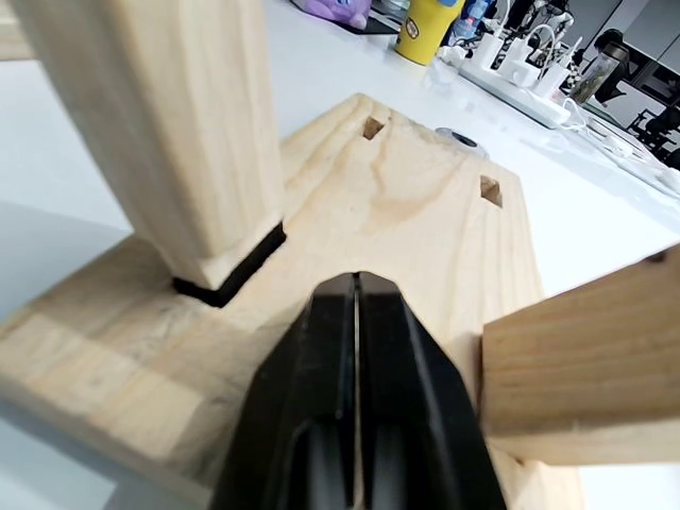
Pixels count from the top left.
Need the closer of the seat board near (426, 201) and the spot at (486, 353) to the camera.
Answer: The spot at (486, 353) is closest.
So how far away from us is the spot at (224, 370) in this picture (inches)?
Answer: 3.1 inches or so.
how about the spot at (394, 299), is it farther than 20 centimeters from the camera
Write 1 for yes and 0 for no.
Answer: 0
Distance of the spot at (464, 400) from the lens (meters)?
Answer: The spot at (464, 400) sits about 0.060 meters away.
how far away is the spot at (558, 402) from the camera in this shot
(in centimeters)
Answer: Roughly 8.0 centimeters.
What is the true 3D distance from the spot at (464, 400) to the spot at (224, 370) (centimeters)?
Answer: Somewhere around 5.5 centimeters.
